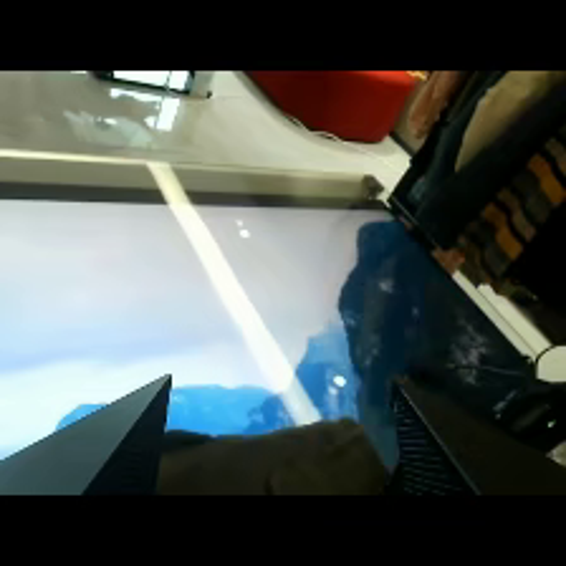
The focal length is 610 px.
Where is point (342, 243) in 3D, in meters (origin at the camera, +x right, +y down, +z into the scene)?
(0.142, -0.089, 1.100)

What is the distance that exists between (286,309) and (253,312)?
57 mm

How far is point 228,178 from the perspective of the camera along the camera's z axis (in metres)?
1.134

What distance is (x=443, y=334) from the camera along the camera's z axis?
98.5 centimetres

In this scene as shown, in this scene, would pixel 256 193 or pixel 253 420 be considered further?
pixel 256 193

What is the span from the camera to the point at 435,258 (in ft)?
3.847

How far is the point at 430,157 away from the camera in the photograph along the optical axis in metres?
1.244

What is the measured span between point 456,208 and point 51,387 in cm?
77.4

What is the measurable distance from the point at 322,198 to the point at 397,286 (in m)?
0.274

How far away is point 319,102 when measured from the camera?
2347 millimetres

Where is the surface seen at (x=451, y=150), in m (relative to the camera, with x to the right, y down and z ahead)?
(0.357, -0.273, 1.158)

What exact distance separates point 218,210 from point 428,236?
1.323 feet

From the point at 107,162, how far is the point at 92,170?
28mm

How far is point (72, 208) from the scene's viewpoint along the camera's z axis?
89.4 centimetres

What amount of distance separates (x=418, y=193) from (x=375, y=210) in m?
0.094

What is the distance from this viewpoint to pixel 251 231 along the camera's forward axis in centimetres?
102.5

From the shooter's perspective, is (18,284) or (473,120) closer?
(18,284)

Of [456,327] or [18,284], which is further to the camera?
[456,327]

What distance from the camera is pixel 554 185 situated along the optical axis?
1008 mm

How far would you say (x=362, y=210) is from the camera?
1238 millimetres

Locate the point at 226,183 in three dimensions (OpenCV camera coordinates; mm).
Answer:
(-70, -204, 1125)
